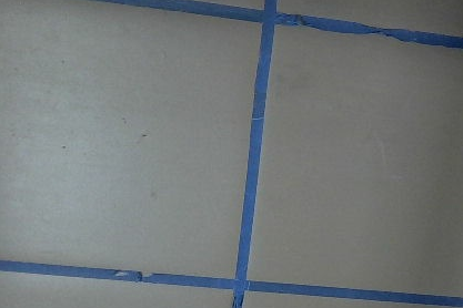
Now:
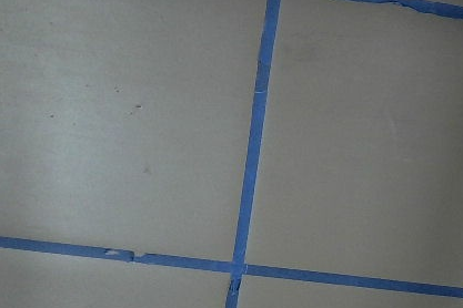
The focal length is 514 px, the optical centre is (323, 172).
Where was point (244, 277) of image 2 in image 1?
[247, 293]
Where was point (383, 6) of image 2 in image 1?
[368, 36]
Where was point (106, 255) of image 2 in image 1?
[115, 276]
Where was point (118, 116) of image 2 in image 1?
[125, 145]
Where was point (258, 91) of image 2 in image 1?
[255, 117]
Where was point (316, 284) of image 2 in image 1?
[315, 297]
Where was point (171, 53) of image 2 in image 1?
[174, 85]
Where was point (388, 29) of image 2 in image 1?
[373, 57]
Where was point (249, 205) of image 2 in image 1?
[249, 224]
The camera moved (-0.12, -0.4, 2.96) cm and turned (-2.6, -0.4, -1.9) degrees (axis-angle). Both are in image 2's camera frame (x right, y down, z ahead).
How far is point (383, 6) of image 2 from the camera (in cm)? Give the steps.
Match in image 1: (368, 36)
Lens distortion: small
Corrected for the turn = (368, 36) rotated by (2.6, 0.4, 1.9) degrees = (377, 12)
Disparity in x = 377 - 383 = -6 px, too small to triangulate
Depth ≈ 40.1 cm
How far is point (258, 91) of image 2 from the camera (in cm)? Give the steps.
Match in image 1: (255, 117)
Lens distortion: small
Corrected for the turn = (255, 117) rotated by (2.6, 0.4, 1.9) degrees = (261, 91)
Disparity in x = 261 - 258 = 3 px, too small to triangulate
Depth ≈ 41.2 cm
